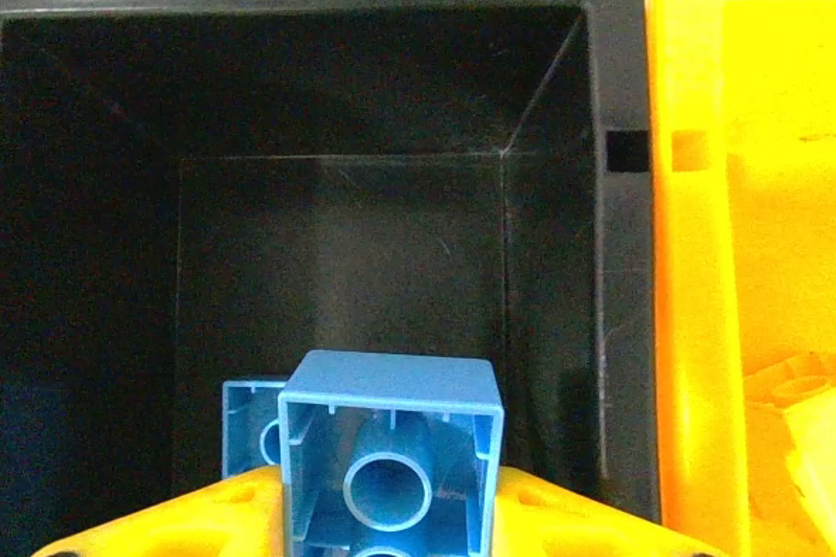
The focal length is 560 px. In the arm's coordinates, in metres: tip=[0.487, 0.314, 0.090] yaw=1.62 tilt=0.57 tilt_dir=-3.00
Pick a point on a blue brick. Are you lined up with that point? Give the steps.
Blue brick: at (390, 423)
Spot straight below the gripper: (385, 499)
Error right in the picture ≈ 0.001 m
Error up in the picture ≈ 0.013 m
Picture right, in the arm's axes = (cos(yaw), sin(yaw)) = (cos(1.62), sin(1.62)) = (-0.049, 0.999)
Picture up, in the arm's axes = (-sin(yaw), cos(yaw)) = (-0.999, -0.049)
Move = error right · picture right + error up · picture up = 0.001 · (-0.049, 0.999) + 0.013 · (-0.999, -0.049) = (-0.013, 0.000) m
Goal = tip + move = (0.487, 0.314) + (-0.013, 0.000) = (0.474, 0.314) m
Distance to move = √((-0.013)² + 0.000²) = 0.013 m
Lined up (within 0.02 m)? 0.013 < 0.02, so yes
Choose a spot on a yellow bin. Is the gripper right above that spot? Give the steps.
Yellow bin: at (695, 295)
Spot straight below the gripper: (385, 499)
Error right in the picture ≈ 0.048 m
Error up in the picture ≈ 0.033 m
Picture right, in the arm's axes = (cos(yaw), sin(yaw)) = (cos(1.62), sin(1.62)) = (-0.049, 0.999)
Picture up, in the arm's axes = (-sin(yaw), cos(yaw)) = (-0.999, -0.049)
Move = error right · picture right + error up · picture up = 0.048 · (-0.049, 0.999) + 0.033 · (-0.999, -0.049) = (-0.035, 0.046) m
Goal = tip + move = (0.487, 0.314) + (-0.035, 0.046) = (0.452, 0.360) m
Distance to move = √((-0.035)² + 0.046²) = 0.058 m
Lined up (within 0.02 m)? 0.058 ≥ 0.02, so no
